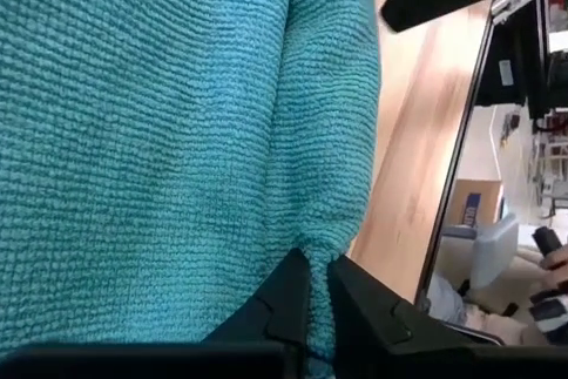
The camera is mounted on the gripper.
To point right at the teal towel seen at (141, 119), the image-frame shift for the gripper is up.
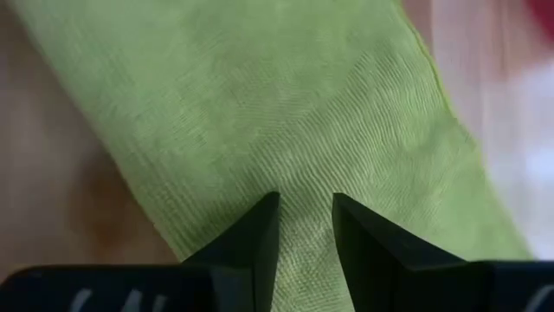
To point right at the large green towel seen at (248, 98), the image-frame shift for the gripper is up.
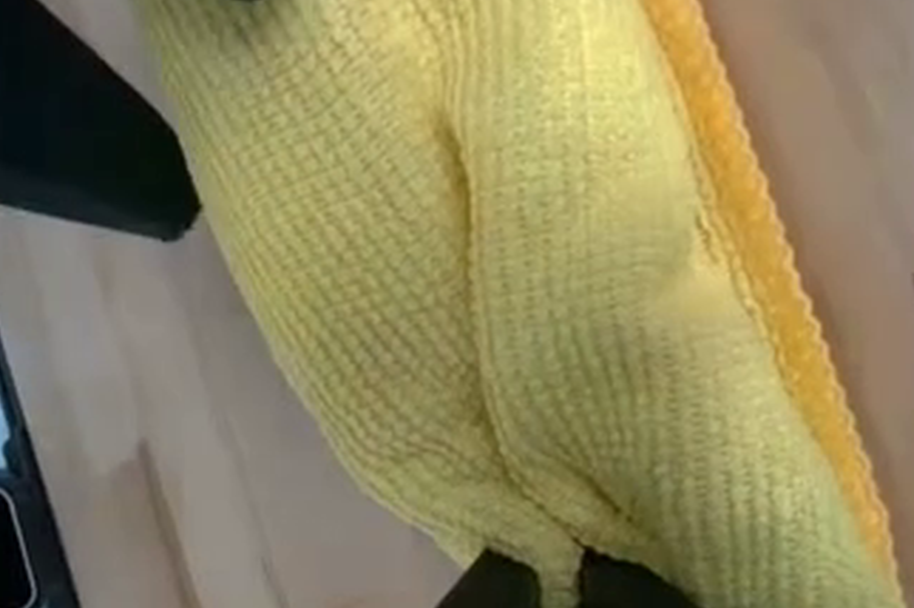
To point right at the yellow towel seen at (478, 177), the image-frame shift for the gripper is up.
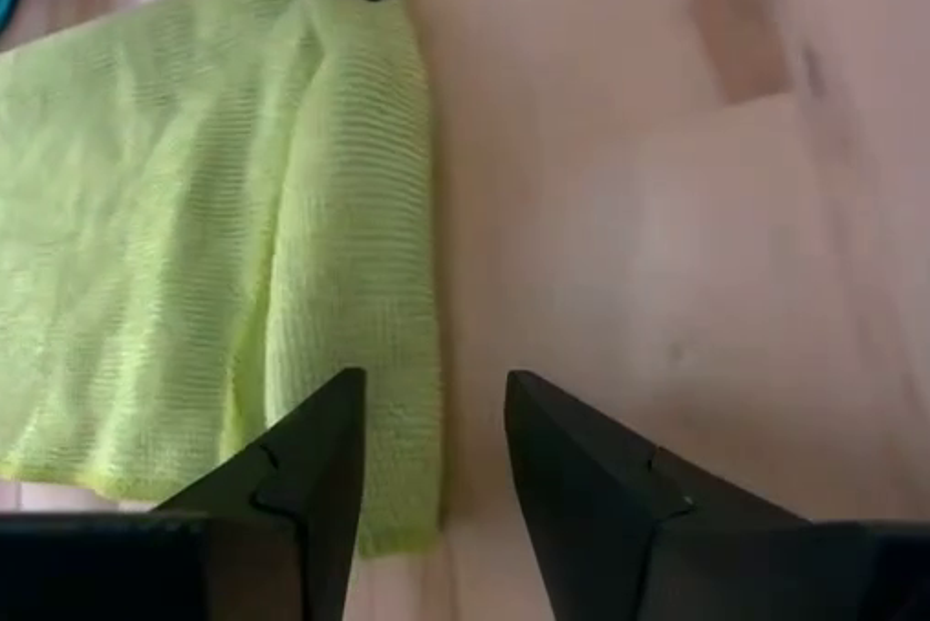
To point right at the green towel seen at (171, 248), the image-frame shift for the gripper is up.
